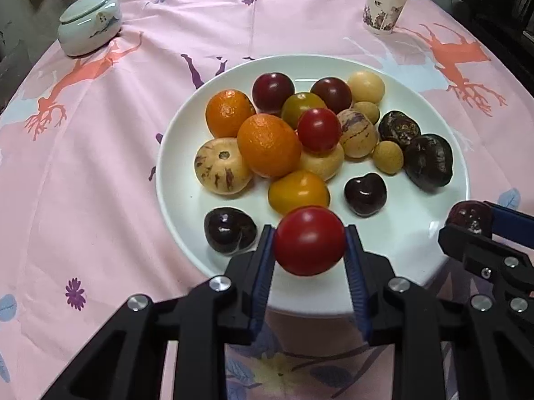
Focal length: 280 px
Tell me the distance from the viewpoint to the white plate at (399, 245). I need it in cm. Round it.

The camera is 20 centimeters from the white plate at (399, 245).

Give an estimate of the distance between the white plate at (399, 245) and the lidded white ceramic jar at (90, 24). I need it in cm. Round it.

About 54 centimeters.

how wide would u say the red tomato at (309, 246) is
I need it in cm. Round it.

Somewhere near 3 centimeters.

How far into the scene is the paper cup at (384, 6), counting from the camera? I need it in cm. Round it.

Maybe 37 centimeters.

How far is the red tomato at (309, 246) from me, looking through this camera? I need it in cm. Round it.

About 10 centimeters.

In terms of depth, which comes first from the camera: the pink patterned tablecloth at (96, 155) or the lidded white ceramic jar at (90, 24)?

Pretty sure it's the pink patterned tablecloth.

